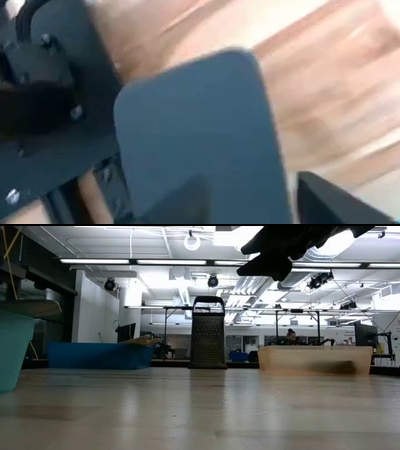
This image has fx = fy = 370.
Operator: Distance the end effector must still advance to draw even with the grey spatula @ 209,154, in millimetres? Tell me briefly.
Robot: Roughly 57 millimetres.
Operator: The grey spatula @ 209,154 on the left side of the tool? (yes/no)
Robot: yes
